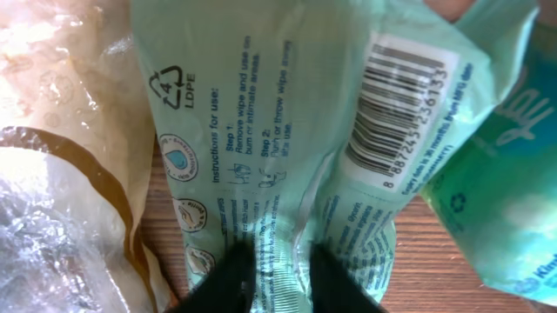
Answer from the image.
Seen from the camera, does reaching the barcode from its right put the hand between the mint-green packet near (258, 65) and the barcode?
No.

If the barcode had to be moved to sit on the centre marker, should it go right or left?
Left.

